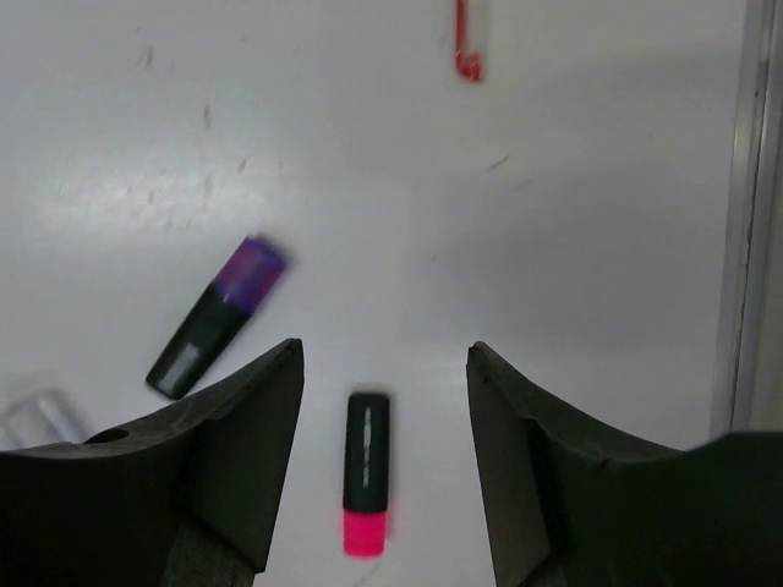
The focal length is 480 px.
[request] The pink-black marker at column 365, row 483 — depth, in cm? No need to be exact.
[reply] 28 centimetres
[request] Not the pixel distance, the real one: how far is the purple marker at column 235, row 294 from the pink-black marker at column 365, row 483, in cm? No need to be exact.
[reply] 13 centimetres
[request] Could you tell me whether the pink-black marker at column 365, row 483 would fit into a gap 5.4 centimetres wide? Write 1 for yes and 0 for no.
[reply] 1
